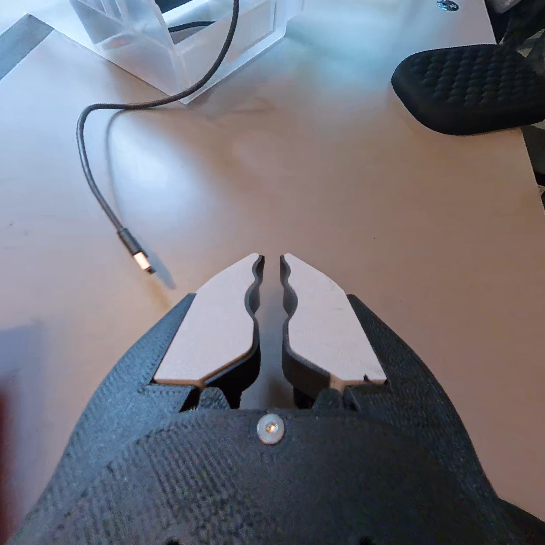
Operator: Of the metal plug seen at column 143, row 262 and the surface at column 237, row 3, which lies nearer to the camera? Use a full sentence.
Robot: Of the surface at column 237, row 3 and the metal plug seen at column 143, row 262, the one nearer the lens is the metal plug seen at column 143, row 262.
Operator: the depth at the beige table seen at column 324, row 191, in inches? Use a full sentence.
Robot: In camera coordinates, the beige table seen at column 324, row 191 has a depth of 8.3 inches.
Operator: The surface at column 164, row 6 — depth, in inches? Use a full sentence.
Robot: The surface at column 164, row 6 is at a depth of 11.4 inches.
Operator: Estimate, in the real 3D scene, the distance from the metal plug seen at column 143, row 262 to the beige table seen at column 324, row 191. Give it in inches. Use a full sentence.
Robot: The metal plug seen at column 143, row 262 and the beige table seen at column 324, row 191 are 6.5 inches apart.
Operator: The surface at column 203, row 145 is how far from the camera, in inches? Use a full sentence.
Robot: The z-distance from the camera to the surface at column 203, row 145 is 8.8 inches.
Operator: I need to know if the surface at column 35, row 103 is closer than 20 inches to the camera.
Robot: Yes.
